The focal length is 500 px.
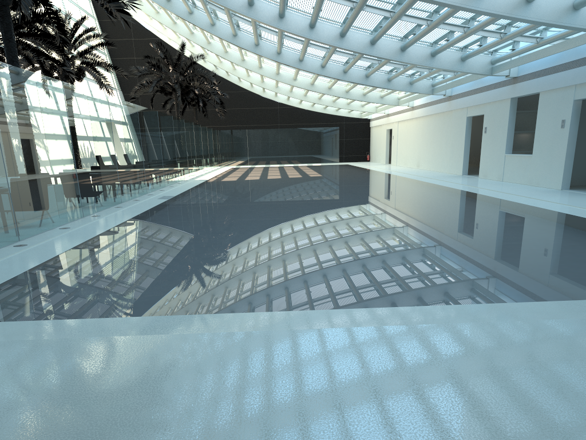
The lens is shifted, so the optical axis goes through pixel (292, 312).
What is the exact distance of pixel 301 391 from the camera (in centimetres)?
282

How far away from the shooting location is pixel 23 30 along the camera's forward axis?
52.2 feet

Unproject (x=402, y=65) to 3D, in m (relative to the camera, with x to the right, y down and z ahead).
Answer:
(4.03, -9.11, 18.35)

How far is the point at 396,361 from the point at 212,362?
119 cm

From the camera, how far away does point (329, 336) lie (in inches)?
142

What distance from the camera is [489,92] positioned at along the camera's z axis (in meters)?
17.7

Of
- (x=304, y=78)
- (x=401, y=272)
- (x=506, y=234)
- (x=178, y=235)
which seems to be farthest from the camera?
(x=304, y=78)

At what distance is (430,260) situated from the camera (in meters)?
6.07

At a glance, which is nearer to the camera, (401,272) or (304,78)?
(401,272)

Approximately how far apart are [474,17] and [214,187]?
10130 millimetres

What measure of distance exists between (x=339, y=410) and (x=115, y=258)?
16.5ft

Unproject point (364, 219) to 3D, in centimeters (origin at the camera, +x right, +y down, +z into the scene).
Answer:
(138, -180, 959)

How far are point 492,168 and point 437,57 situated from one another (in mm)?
4448

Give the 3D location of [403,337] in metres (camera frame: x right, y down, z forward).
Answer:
(0.79, 0.18, 3.56)

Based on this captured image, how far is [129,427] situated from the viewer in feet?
8.19

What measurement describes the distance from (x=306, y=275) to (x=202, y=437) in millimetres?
3357

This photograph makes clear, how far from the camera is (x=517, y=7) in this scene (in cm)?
967

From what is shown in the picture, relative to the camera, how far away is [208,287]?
5165 mm

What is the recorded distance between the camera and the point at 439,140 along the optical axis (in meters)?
23.3

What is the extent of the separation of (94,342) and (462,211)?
28.1 feet

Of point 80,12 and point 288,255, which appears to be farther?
point 80,12

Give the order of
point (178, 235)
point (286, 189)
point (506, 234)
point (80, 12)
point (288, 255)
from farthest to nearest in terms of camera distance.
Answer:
point (80, 12)
point (286, 189)
point (178, 235)
point (506, 234)
point (288, 255)

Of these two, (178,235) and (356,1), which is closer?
(178,235)
